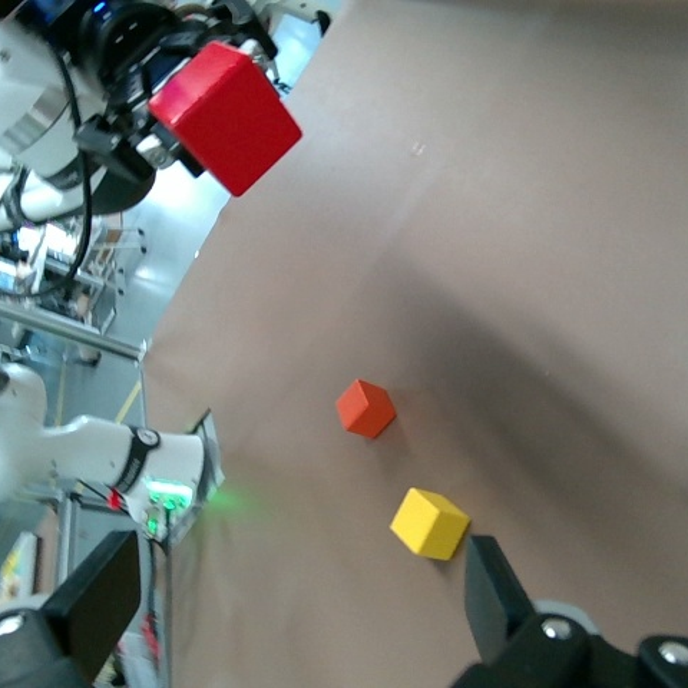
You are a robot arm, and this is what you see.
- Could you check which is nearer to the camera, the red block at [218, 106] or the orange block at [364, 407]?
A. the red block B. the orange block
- A. the red block
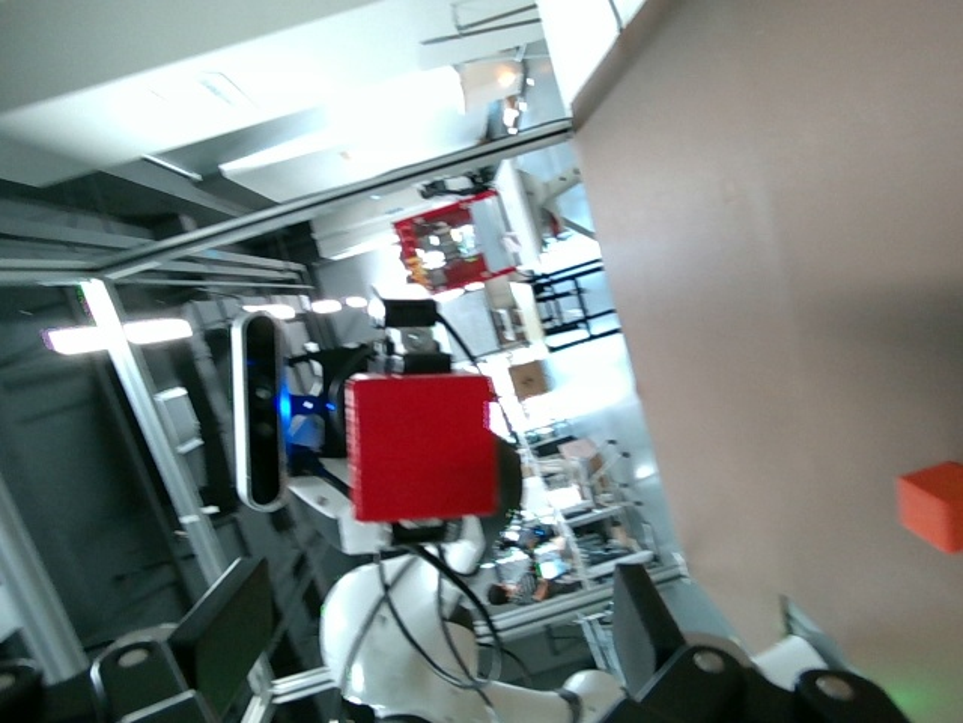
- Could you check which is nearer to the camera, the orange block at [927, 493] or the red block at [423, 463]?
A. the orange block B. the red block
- B. the red block
